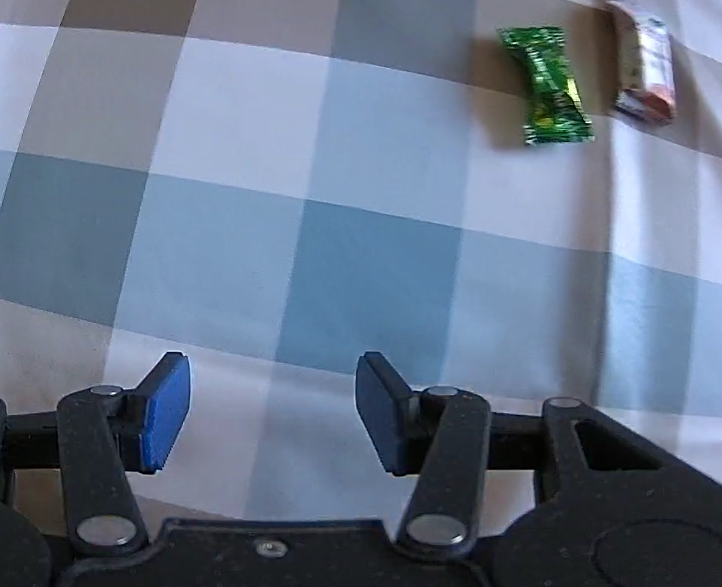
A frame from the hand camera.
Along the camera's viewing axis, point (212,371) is 20.4 centimeters out.
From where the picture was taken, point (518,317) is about 22.1 centimeters away.
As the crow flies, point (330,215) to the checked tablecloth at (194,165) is 5.8 centimeters.
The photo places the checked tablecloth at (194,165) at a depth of 21.0 centimeters.
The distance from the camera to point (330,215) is 21.6 centimeters.
